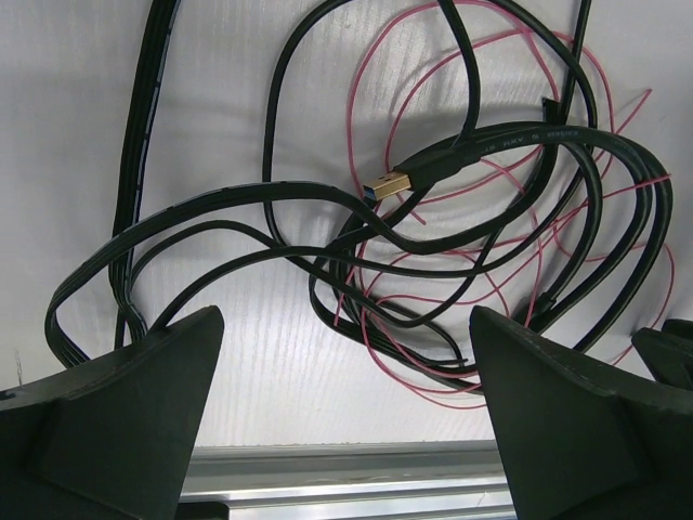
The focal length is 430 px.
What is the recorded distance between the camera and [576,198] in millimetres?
190

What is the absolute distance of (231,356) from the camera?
199mm

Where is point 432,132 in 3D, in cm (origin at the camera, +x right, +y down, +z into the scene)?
(3.2, -5.1, 16.1)

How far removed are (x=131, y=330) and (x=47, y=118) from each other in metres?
0.085

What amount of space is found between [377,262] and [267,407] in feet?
0.327

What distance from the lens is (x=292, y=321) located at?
195mm

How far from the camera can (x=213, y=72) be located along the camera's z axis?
136mm

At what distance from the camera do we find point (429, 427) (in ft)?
0.846

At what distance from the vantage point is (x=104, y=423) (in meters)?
0.079

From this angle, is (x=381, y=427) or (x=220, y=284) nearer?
(x=220, y=284)

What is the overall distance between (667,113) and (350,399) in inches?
7.80

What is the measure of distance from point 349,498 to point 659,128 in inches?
10.71

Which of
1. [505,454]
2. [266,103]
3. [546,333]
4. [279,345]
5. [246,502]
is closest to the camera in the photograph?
[505,454]

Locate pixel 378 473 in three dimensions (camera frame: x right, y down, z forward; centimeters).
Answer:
(1.9, 13.5, 27.6)

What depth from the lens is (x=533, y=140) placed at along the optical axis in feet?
0.503

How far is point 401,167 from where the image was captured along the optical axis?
0.501 ft

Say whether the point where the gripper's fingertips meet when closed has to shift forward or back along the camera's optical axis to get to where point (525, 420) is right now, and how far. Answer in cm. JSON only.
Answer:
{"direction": "back", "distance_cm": 4.6}

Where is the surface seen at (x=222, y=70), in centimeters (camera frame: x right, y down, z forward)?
(-4.1, -6.3, 13.6)

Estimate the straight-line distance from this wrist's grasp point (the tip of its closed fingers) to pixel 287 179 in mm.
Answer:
55

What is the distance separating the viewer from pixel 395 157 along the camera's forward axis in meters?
0.163

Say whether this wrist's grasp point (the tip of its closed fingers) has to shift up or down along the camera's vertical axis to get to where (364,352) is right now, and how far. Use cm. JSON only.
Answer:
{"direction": "down", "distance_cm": 2.6}

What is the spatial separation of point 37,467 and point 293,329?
0.136 m

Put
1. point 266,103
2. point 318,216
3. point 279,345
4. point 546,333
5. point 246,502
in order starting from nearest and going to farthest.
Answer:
point 266,103 → point 318,216 → point 279,345 → point 546,333 → point 246,502

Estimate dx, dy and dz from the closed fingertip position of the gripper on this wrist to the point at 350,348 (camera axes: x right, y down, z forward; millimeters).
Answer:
(2, 23, 61)

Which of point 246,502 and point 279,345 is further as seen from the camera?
point 246,502

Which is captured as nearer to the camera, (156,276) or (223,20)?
(223,20)

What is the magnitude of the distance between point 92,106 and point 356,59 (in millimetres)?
87
